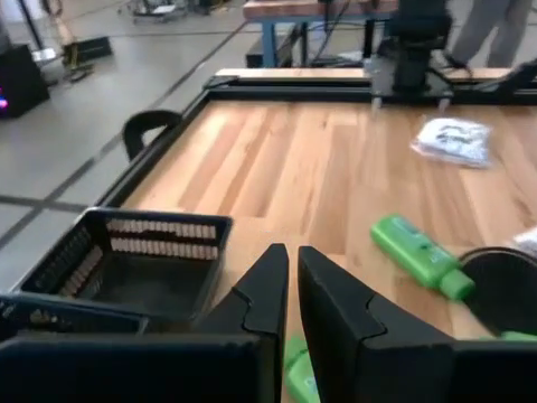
1. Is the width of the green bottle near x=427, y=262 over 2 cm?
A: Yes
B: No
A
2. To end up at the green bottle, should the black basket near x=134, y=259 be nudged left or right?
A: right
B: left
A
3. The green bottle is staying where it is; to get the white packet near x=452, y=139 there, must it go farther from the camera or closer to it?
A: farther
B: closer
B
4. How do I get the black basket near x=134, y=259 to the location of the white packet near x=452, y=139? Answer in camera directions: left/right, up/down, forward/back.
A: right 39.0 cm, up 14.5 cm, forward 10.7 cm
B: right 39.0 cm, down 14.5 cm, forward 10.7 cm
C: left 39.0 cm, up 14.5 cm, forward 10.7 cm
D: left 39.0 cm, down 14.5 cm, forward 10.7 cm
A
5. Moving the white packet toward the green bottle: up or down, as seen in the picture?
A: up
B: down
B
